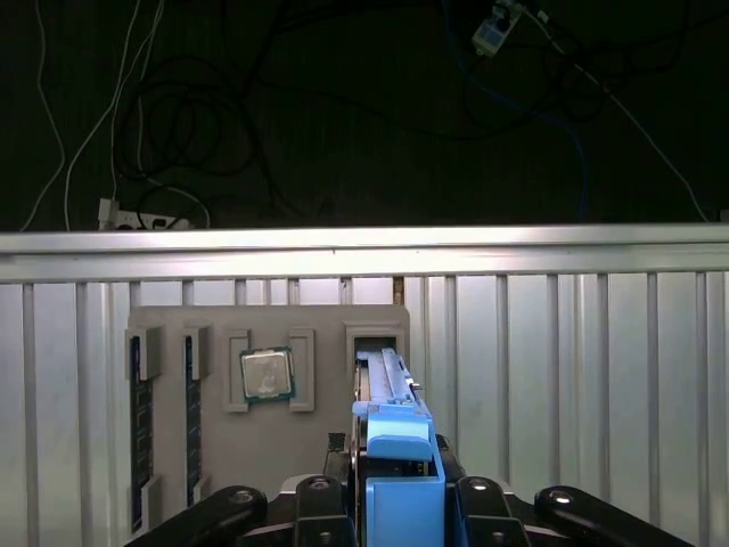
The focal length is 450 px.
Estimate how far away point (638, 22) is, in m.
1.198
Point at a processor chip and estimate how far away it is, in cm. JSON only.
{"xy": [267, 369], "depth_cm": 32.1}
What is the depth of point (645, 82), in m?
1.204
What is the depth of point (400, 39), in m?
1.181
